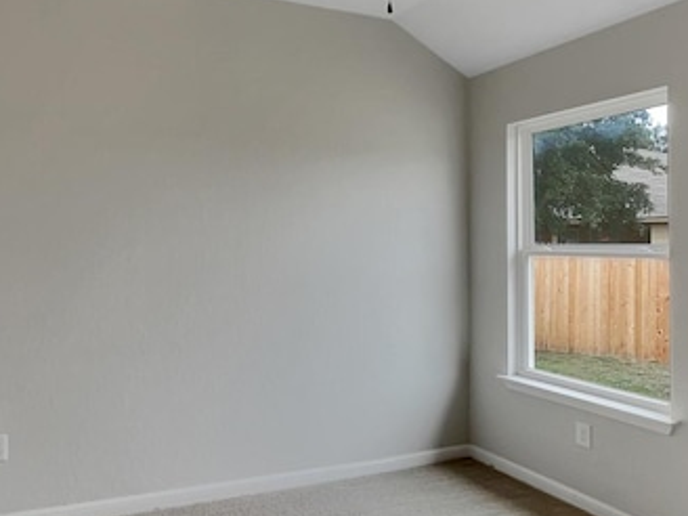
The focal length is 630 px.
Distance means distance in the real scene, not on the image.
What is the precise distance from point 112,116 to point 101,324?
100 centimetres

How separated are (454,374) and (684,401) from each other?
4.17ft

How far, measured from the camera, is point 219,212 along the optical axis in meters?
3.19

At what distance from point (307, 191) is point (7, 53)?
168cm

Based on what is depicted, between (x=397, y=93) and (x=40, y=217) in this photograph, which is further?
(x=397, y=93)

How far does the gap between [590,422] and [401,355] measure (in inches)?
37.9

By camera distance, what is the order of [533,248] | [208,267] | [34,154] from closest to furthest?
[34,154] → [208,267] → [533,248]

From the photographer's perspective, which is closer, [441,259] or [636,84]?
[636,84]

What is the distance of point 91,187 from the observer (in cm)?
283

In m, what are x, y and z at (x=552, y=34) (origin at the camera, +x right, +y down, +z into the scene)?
(1.04, -1.15, 3.33)

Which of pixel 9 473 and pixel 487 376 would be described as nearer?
pixel 9 473

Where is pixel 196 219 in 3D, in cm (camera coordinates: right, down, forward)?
(-75, -20, 312)

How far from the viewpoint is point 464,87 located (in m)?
3.99

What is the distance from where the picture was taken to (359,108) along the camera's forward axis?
3.60 m

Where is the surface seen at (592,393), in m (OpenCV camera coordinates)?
(1.18, 0.63, 3.51)

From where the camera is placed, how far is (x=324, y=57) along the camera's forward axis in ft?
11.3

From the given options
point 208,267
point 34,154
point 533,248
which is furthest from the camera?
point 533,248

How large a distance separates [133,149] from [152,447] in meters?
1.45

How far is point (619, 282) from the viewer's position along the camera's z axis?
11.1ft

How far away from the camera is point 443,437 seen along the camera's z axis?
4.06 metres

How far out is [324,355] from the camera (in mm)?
3569

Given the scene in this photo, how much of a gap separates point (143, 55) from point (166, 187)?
0.67 m

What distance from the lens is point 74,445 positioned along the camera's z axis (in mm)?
2890
